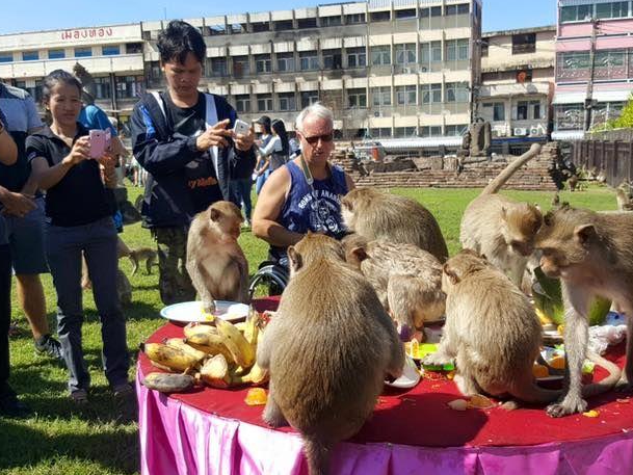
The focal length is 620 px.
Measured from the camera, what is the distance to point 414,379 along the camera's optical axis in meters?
2.52

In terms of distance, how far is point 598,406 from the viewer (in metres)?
2.24

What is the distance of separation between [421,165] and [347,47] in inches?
1082

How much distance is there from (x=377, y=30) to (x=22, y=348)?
48.4m

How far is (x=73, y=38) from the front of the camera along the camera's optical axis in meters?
56.1

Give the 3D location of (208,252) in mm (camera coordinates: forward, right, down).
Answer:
(3952, -676, 90)

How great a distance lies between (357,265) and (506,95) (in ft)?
167

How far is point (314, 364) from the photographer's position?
6.55ft

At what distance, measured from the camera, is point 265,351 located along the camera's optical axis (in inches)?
87.4

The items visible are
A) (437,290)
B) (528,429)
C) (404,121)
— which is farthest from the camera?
(404,121)

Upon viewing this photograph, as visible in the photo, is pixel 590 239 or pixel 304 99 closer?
pixel 590 239

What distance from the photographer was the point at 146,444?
2.70 meters

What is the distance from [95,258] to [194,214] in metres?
0.74

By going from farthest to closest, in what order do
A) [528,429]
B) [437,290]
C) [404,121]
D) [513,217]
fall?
1. [404,121]
2. [437,290]
3. [513,217]
4. [528,429]

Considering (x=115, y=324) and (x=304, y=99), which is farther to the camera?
(x=304, y=99)

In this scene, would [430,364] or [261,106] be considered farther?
[261,106]

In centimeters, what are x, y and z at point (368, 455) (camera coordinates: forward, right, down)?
(202, 17, 70)

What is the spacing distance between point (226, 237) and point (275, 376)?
6.50 feet

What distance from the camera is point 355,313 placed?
2119mm

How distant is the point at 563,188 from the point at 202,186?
62.9ft

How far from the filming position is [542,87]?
49.6 m

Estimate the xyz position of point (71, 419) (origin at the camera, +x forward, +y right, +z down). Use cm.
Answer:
(459, -176, 131)

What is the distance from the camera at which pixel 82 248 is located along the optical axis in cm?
430
